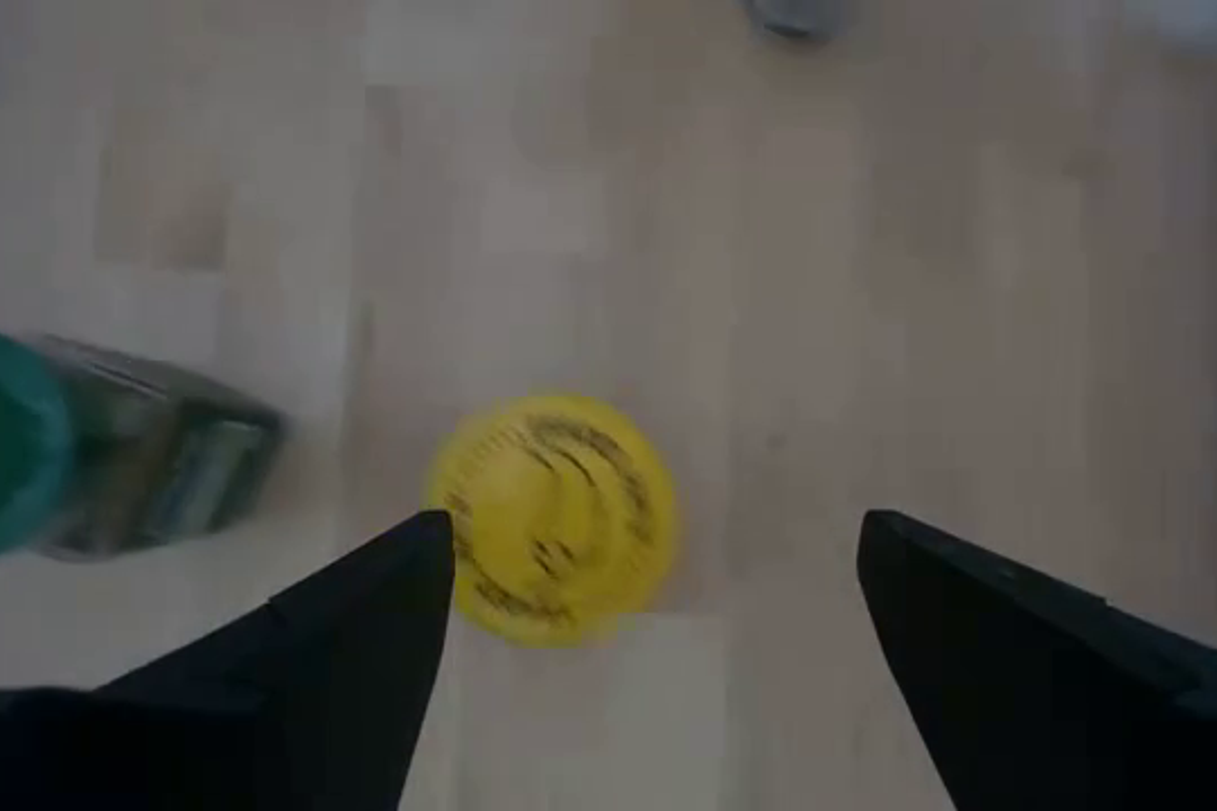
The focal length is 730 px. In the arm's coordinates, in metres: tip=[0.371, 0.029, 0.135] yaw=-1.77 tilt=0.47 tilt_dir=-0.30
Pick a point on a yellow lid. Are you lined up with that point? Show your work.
Yellow lid: pixel (548, 514)
Where the gripper would land: (636, 520)
Error right in the picture ≈ -0.016 m
Error up in the picture ≈ 0.001 m
Picture right, in the arm's axes = (cos(yaw), sin(yaw)) = (cos(-1.77), sin(-1.77)) = (-0.198, -0.980)
Picture up, in the arm's axes = (-sin(yaw), cos(yaw)) = (0.980, -0.198)
Move = error right · picture right + error up · picture up = -0.016 · (-0.198, -0.980) + 0.001 · (0.980, -0.198) = (0.004, 0.015) m
New position = tip + move = (0.371, 0.029) + (0.004, 0.015) = (0.375, 0.044) m
Length of the move = √(0.004² + 0.015²) = 0.016 m
Lined up (within 0.02 m)? 0.016 < 0.02, so yes
